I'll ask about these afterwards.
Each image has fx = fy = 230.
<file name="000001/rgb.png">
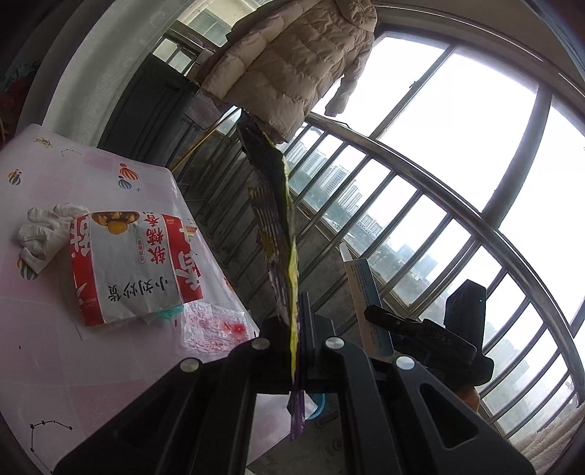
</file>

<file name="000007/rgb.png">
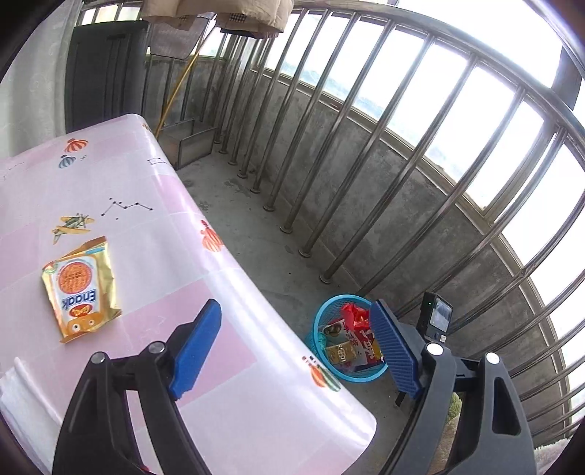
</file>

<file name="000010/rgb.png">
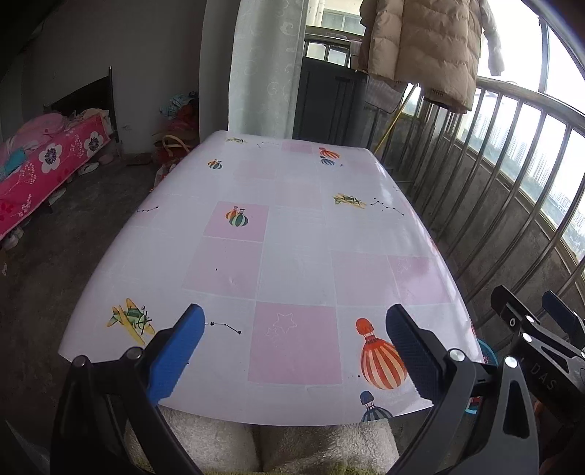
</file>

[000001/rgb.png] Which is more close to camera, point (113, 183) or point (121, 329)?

Point (121, 329).

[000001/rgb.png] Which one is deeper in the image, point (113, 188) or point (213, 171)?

Point (213, 171).

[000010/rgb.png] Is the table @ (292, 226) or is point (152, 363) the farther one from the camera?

The table @ (292, 226).

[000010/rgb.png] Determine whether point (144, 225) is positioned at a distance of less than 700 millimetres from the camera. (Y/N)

Y.

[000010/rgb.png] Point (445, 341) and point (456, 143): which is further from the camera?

Point (456, 143).

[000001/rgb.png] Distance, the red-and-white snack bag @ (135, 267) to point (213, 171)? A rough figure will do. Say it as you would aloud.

One thousand five hundred nineteen millimetres.

